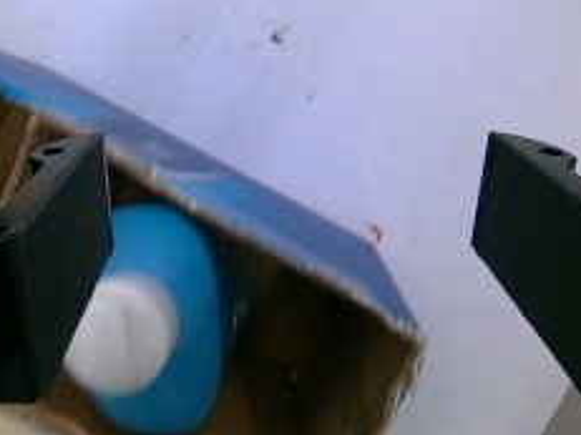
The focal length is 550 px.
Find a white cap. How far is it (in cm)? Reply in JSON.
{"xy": [116, 335], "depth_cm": 15.2}
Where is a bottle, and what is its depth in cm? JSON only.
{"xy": [154, 318], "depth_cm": 15.4}
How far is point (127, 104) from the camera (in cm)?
35.1
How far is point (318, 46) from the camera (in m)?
0.339
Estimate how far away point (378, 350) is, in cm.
22.4
